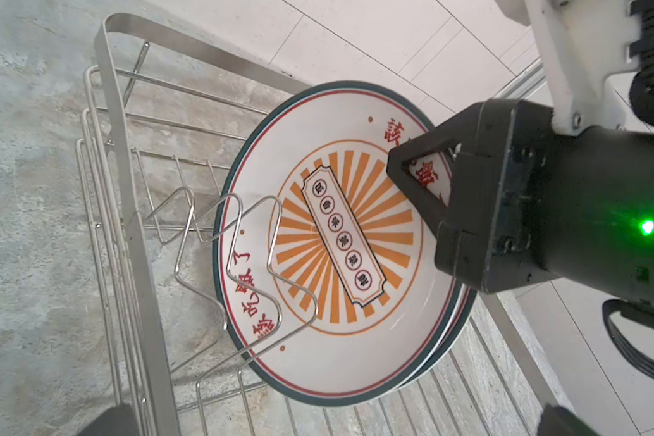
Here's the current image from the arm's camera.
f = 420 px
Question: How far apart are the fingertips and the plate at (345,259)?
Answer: The gap between the jaw tips and the plate at (345,259) is about 0.18m.

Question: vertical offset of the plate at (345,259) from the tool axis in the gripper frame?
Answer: The up/down move of the end effector in its own frame that lines it up with the plate at (345,259) is 0.08m down.

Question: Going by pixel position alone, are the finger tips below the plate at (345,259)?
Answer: Yes.

